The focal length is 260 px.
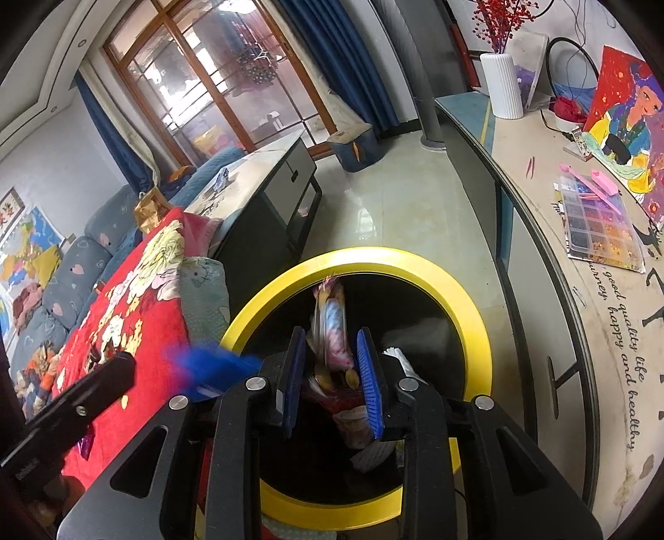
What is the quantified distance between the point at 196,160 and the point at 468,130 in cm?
269.1

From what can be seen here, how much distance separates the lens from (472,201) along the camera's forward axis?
782mm

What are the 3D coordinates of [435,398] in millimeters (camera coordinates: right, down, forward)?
(34, 40, 70)

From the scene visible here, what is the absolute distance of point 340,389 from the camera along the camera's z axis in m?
0.107

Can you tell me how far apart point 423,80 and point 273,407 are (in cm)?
158.4

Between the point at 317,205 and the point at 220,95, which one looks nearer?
the point at 317,205

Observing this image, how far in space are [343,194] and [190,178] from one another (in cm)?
132.6

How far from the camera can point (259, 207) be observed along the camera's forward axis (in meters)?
0.923

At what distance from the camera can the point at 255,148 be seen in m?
2.158

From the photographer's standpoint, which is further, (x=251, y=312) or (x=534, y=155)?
(x=534, y=155)

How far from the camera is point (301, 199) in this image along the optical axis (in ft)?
4.123

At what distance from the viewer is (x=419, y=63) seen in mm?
972

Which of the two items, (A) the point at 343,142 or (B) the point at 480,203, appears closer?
(B) the point at 480,203

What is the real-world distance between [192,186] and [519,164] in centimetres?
186.3

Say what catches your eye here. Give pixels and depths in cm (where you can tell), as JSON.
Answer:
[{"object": "white ribbed vase", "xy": [501, 85], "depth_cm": 41.8}, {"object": "bead tray", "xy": [598, 224]}, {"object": "pink-and-blue snack wrapper", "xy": [332, 328]}]

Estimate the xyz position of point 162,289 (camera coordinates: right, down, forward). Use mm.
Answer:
(-231, 23, 297)

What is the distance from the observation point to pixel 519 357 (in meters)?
0.458

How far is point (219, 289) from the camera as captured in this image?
15.70 inches
